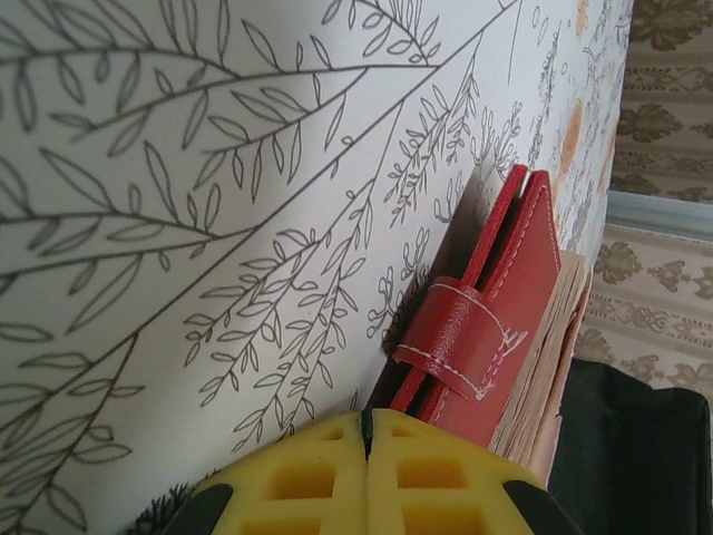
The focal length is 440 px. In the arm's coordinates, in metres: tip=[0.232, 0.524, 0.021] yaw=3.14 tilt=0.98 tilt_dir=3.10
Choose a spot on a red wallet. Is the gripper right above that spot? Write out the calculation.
Red wallet: at (490, 323)
Going straight down, the gripper lands at: (343, 422)
Error right in the picture ≈ 0.030 m
Error up in the picture ≈ 0.016 m
Picture right, in the arm's axes = (cos(yaw), sin(yaw)) = (cos(3.14), sin(3.14)) = (-1.000, 0.002)
Picture up, in the arm's axes = (-sin(yaw), cos(yaw)) = (-0.002, -1.000)
Move = error right × picture right + error up × picture up = 0.030 × (-1.000, 0.002) + 0.016 × (-0.002, -1.000) = (-0.030, -0.016) m
New position = tip + move = (0.232, 0.524) + (-0.030, -0.016) = (0.202, 0.508) m
Length of the move = √((-0.030)² + (-0.016)²) = 0.034 m
Lined up (within 0.02 m)? 0.034 ≥ 0.02, so no
